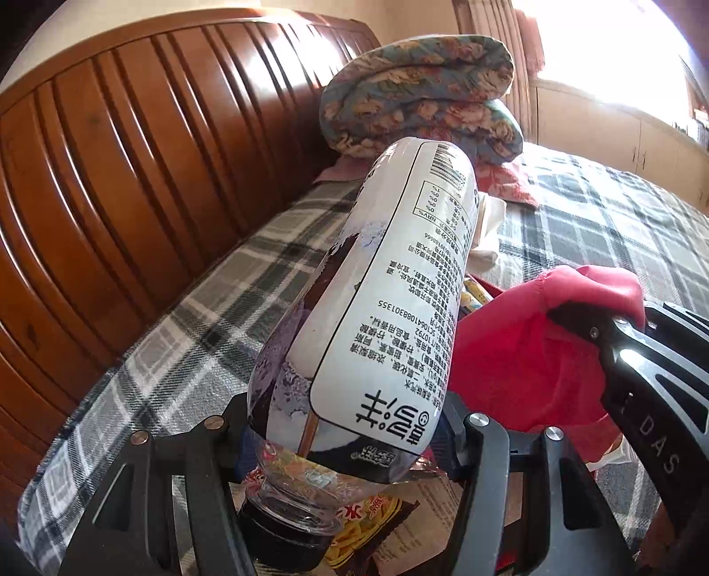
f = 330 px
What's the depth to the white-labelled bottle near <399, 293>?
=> 7.5 cm.
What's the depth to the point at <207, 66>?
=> 35.1 cm.
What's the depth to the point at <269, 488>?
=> 6.7 cm.
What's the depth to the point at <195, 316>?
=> 35.0 cm.
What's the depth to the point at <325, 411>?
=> 6.0 cm.
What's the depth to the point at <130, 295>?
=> 33.3 cm.
